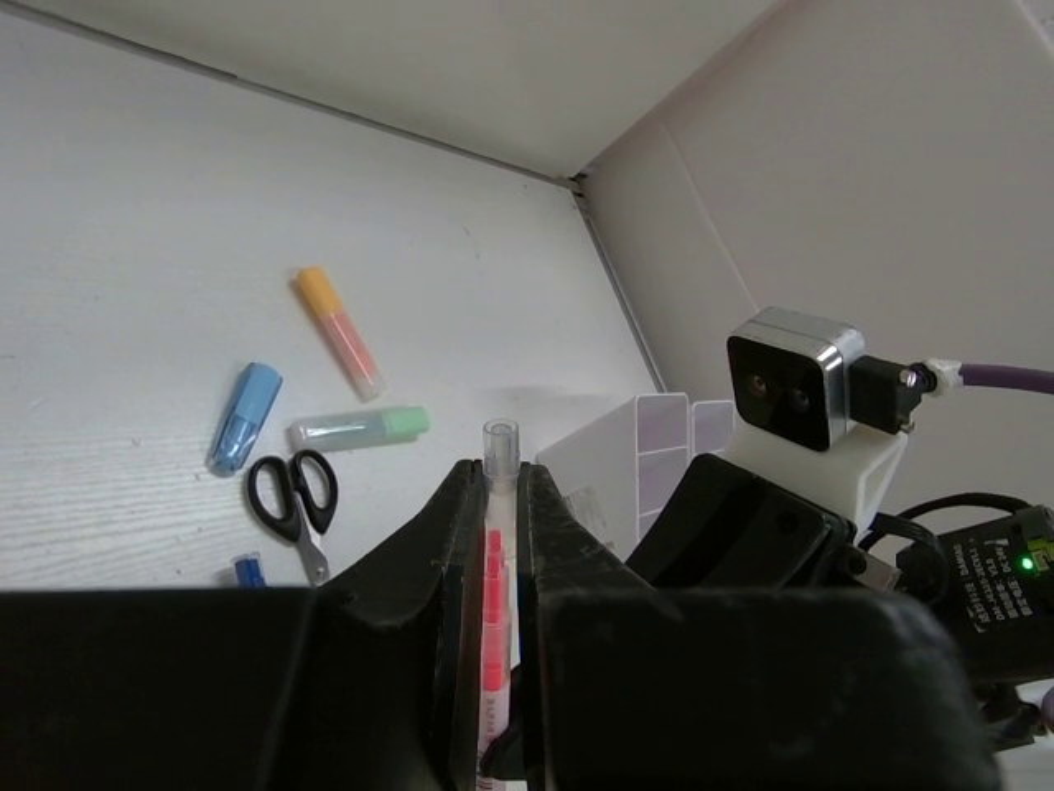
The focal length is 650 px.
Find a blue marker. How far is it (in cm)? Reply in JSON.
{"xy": [244, 419], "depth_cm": 43.7}
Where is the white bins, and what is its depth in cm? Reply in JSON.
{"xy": [634, 463], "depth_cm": 56.5}
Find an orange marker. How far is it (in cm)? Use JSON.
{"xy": [336, 330], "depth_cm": 52.2}
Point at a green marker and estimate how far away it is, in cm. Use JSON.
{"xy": [359, 429], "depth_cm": 50.4}
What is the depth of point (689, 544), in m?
0.224
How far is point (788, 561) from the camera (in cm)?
20.5
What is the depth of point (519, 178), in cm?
85.9
